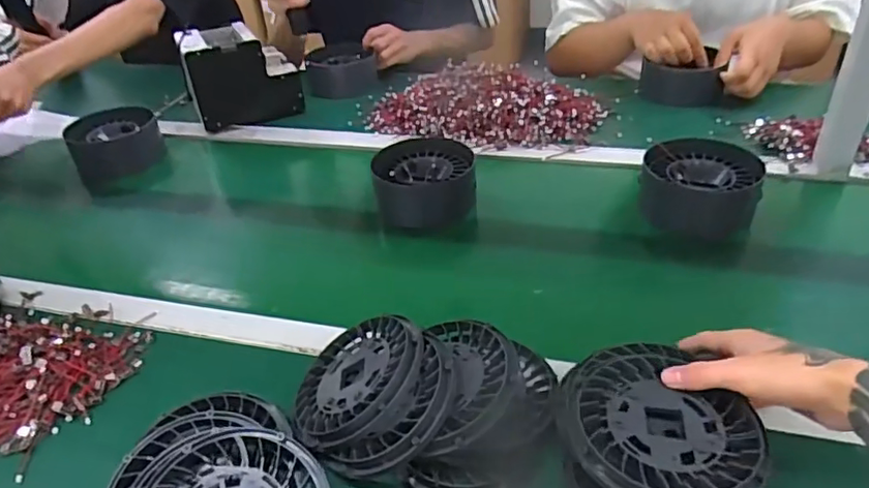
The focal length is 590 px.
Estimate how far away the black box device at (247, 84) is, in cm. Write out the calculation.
Edge pixels: (189, 95), (300, 72)
Physical size ≈ 21.0 cm
Size in the image = √((300 − 189)² + (95 − 72)²) = 113 px
Depth = focal length × physical size ÷ size in the image = 590 × 21.0 ÷ 113 = 109.6 cm
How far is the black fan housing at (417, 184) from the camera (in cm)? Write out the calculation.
Edge pixels: (372, 185), (476, 185)
Physical size ≈ 14.4 cm
Size in the image = 476 − 372 = 104 px
Depth = focal length × physical size ÷ size in the image = 590 × 14.4 ÷ 104 = 81.7 cm
